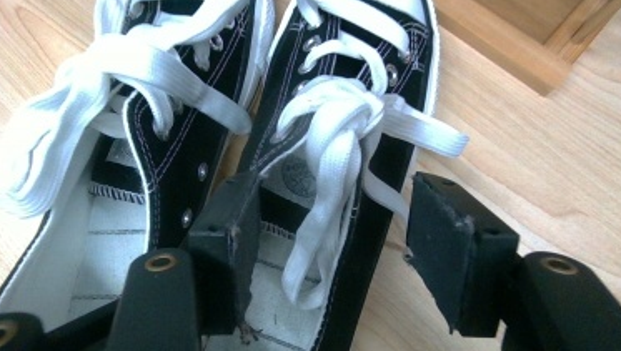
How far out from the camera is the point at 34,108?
12.4 centimetres

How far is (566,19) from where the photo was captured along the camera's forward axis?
0.23 meters

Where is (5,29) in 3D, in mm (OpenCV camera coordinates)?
(-197, -95, 228)

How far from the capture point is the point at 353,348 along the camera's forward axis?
174mm

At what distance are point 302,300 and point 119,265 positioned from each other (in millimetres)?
92

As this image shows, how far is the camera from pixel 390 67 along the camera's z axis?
0.551 ft

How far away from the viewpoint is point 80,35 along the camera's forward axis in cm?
22.8

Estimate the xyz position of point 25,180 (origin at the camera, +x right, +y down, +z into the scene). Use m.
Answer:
(-0.102, 0.002, 0.125)

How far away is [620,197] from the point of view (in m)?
0.20

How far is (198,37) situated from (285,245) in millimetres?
98

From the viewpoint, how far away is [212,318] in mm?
76

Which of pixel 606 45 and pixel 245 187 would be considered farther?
pixel 606 45

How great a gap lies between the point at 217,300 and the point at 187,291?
0.02 m

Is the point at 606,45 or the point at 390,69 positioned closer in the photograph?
the point at 390,69

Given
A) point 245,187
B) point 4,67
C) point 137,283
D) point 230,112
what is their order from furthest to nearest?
point 4,67 → point 230,112 → point 245,187 → point 137,283

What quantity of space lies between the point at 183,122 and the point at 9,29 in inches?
7.16

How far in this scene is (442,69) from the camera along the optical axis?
225 mm

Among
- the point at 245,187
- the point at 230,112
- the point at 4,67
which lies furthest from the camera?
the point at 4,67

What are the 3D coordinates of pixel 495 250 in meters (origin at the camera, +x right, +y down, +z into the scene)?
(0.037, 0.015, 0.073)

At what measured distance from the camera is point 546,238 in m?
0.19

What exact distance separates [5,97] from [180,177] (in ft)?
0.52

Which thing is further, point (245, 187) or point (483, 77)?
point (483, 77)

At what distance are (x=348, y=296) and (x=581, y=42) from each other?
213 millimetres
